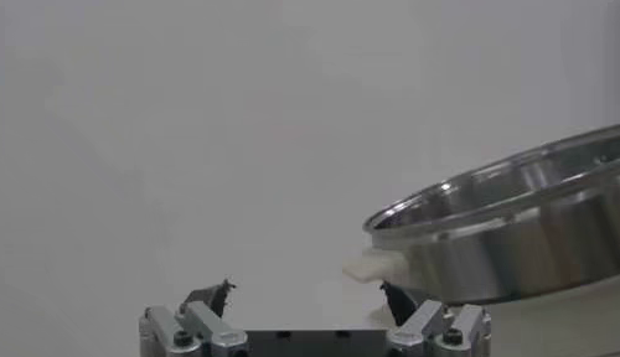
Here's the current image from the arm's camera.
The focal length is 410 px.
1. Check whether the distance from the camera to the spot at pixel (x=394, y=198) is below 39 cm.
[A] No
[B] Yes
[A]
2. Check whether the distance from the camera to the steamer near (x=543, y=222) is below 10 cm.
[A] No
[B] Yes
[A]
3. Check whether the distance from the camera to the spot at pixel (x=71, y=52) is below 26 cm.
[A] Yes
[B] No
[B]
4. Check whether the distance from the camera to the spot at pixel (x=598, y=55) is below 47 cm.
[A] No
[B] Yes
[A]
5. Check whether the distance from the camera to the spot at pixel (x=609, y=81) is below 200 cm.
[A] No
[B] Yes
[B]
6. Check whether the distance from the camera to the spot at pixel (x=236, y=278) is below 50 cm.
[A] No
[B] Yes
[A]
7. Could you estimate how far the spot at pixel (x=62, y=304) is from the camera?
[A] 61.5 cm
[B] 36.1 cm
[C] 104.7 cm
[D] 21.2 cm
[A]
8. Estimate the camera's range to the spot at pixel (x=217, y=206).
[A] 243.9 cm
[B] 68.4 cm
[C] 159.6 cm
[D] 104.5 cm
[B]
